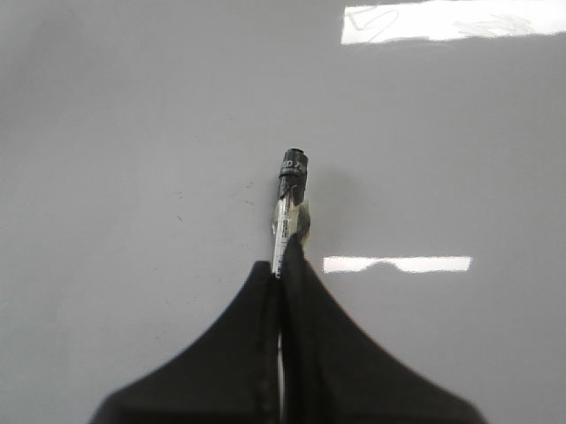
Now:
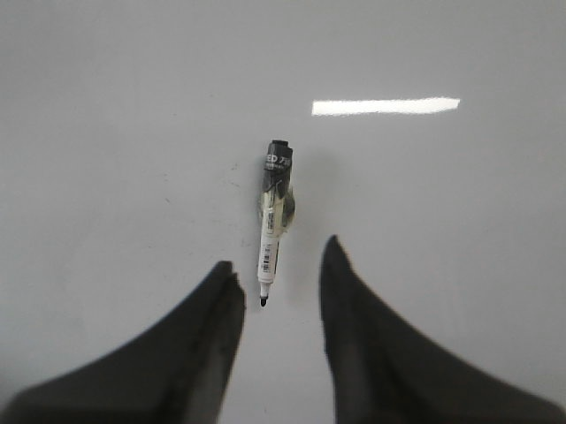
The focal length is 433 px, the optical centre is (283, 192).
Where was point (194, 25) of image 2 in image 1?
[220, 62]
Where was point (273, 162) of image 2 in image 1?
[289, 166]
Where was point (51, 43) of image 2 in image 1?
[92, 76]
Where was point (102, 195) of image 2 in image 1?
[114, 212]
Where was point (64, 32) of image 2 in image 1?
[105, 67]
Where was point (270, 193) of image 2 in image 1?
[284, 200]
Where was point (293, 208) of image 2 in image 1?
[308, 224]
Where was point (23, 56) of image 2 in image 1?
[65, 86]
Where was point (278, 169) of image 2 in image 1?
[293, 173]
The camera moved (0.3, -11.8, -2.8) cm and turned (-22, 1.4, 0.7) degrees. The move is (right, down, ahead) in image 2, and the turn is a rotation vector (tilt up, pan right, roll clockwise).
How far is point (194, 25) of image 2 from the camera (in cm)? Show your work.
In image 1: (220, 62)
Lens distortion: small
Corrected for the turn = (220, 62) rotated by (22, -1.4, -0.7) degrees = (190, -155)
Disparity in y = -155 - 25 = -180 px
Pixels from centre = -155 - 192 = -347 px
Depth = (focal length * move down - pixels from centre * move ahead) / disparity = (433 * (-11.8) - (-347) * (-2.8)) / (-180) = (-5109.4 - 971.6) / (-180) = -6081 / (-180) = 33.8 cm
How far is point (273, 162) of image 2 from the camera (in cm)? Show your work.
In image 1: (289, 166)
Lens distortion: small
Corrected for the turn = (289, 166) rotated by (22, -1.4, -0.7) degrees = (277, -14)
Disparity in y = -14 - 162 = -176 px
Pixels from centre = -14 - 192 = -206 px
Depth = (focal length * move down - pixels from centre * move ahead) / disparity = (433 * (-11.8) - (-206) * (-2.8)) / (-176) = (-5109.4 - 576.8) / (-176) = -5686.2 / (-176) = 32.3 cm
